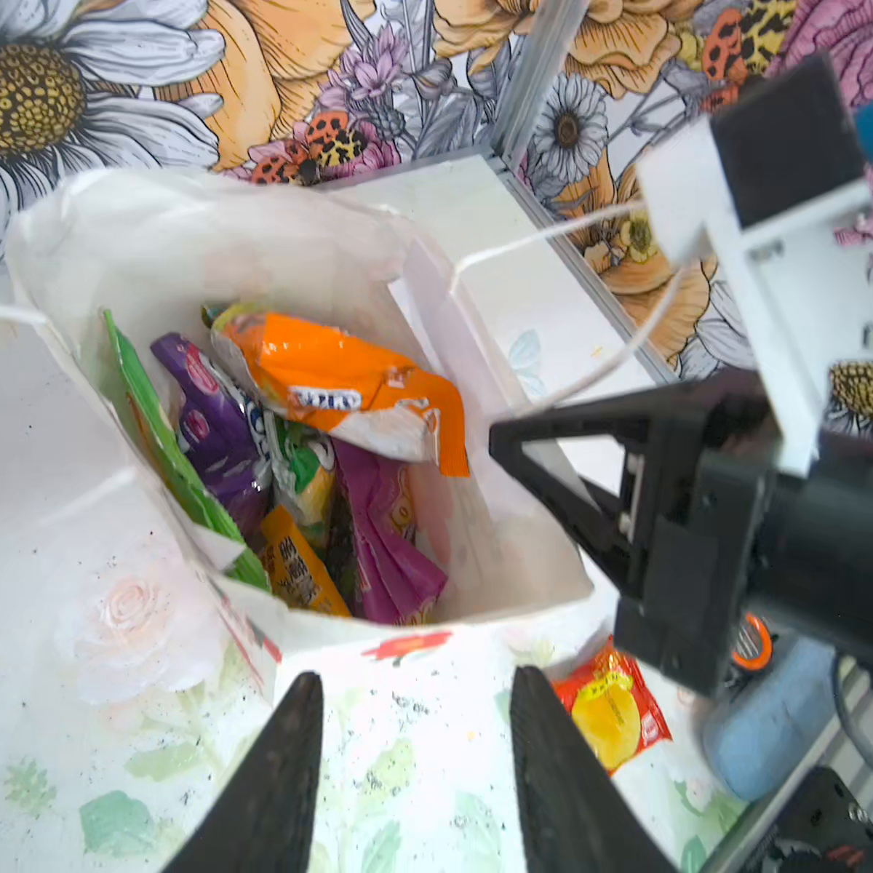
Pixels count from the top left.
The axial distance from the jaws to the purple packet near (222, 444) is 21.3 centimeters.
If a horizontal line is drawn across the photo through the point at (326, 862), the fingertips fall above it.
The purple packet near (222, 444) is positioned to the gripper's left.
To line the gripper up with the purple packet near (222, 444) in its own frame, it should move 12.2 centimeters left and 6.5 centimeters down.
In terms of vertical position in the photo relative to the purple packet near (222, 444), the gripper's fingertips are further down.
